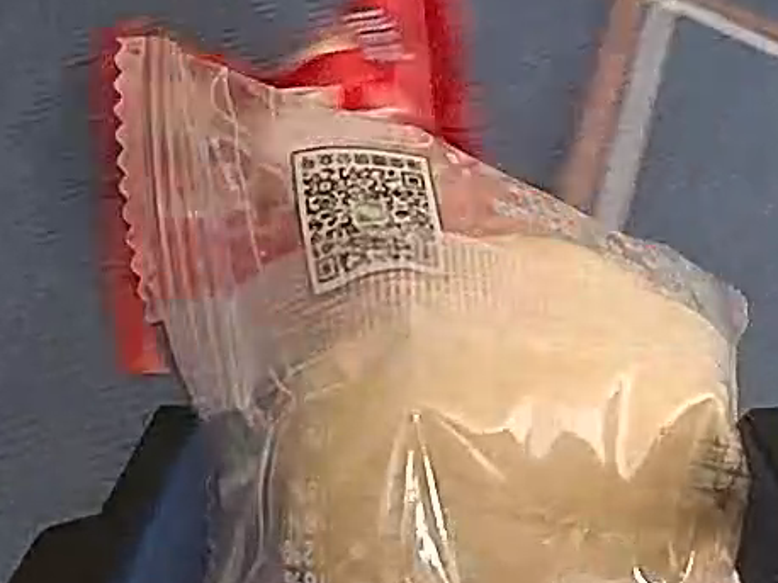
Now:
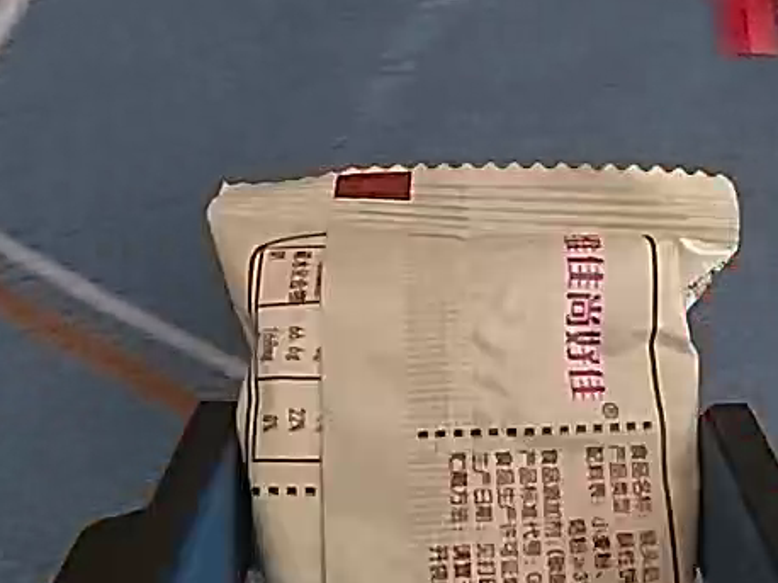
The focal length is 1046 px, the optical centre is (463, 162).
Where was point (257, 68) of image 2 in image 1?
out of view
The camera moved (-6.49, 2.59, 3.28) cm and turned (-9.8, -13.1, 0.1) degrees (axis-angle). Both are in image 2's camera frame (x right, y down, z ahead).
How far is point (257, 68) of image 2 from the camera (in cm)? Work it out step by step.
Same point in image 1: out of view, so can't triangulate
Estimated depth ≈ 16.3 cm
